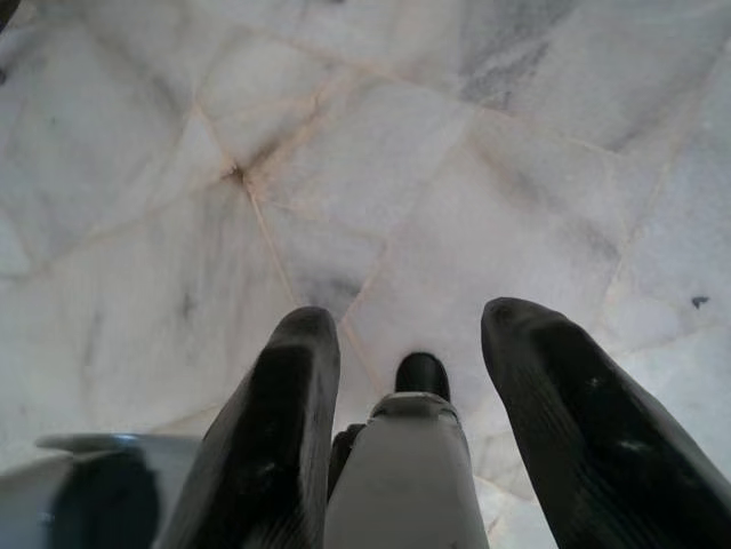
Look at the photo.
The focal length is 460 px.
pixel (619, 134) depth - 61.9 centimeters.
true distance pixel (619, 134) to pixel (243, 296) - 57.8 centimeters.
pixel (729, 416) depth - 56.1 centimeters.
pixel (409, 190) z distance from camera - 66.8 centimeters.
real distance pixel (69, 339) to pixel (409, 190) - 60.2 centimeters.
